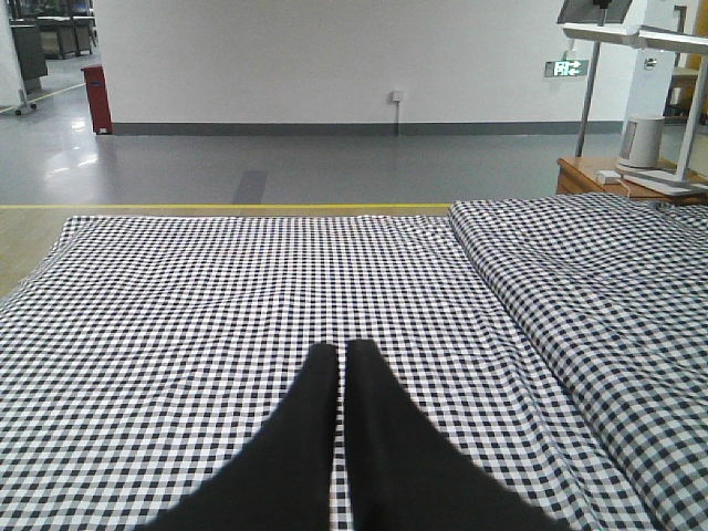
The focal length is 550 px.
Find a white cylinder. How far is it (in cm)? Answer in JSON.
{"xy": [643, 133], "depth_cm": 186.3}
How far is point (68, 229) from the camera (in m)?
1.45
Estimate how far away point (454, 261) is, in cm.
125.5
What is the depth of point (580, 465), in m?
0.70
